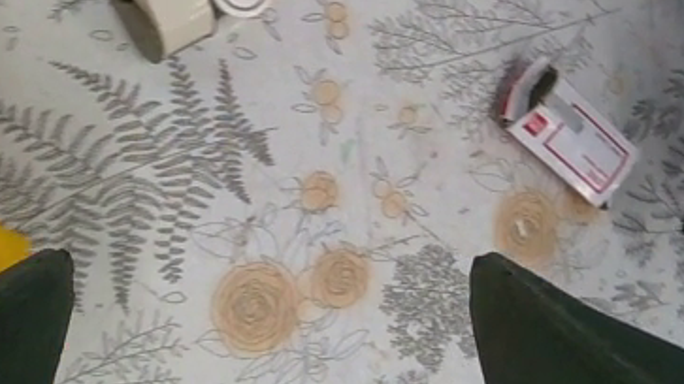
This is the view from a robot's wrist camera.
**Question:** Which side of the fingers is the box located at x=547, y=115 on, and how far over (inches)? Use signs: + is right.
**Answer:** 5.2

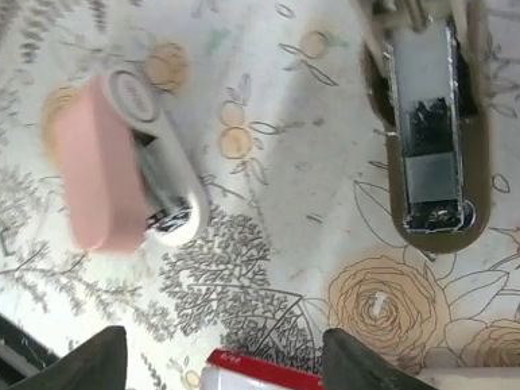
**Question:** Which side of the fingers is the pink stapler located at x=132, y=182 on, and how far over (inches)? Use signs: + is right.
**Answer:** -1.2

